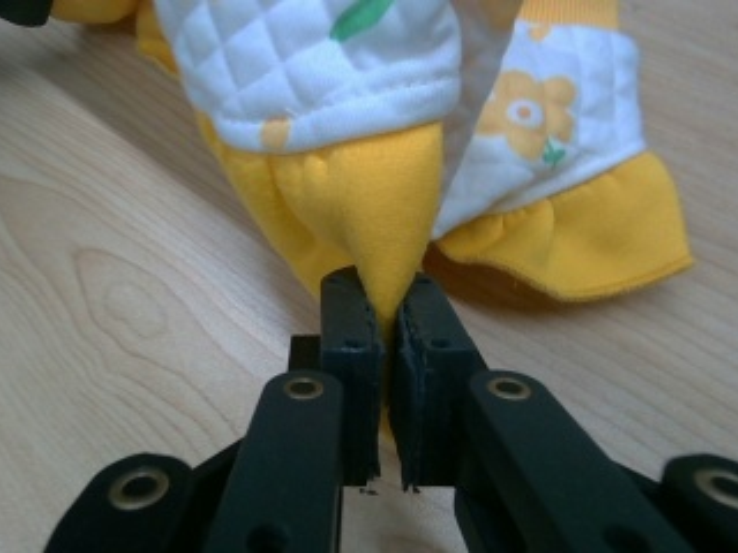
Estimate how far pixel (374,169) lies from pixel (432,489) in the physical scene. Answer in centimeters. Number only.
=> 7.8
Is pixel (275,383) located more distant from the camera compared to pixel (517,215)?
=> no
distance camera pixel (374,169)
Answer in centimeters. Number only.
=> 8.2
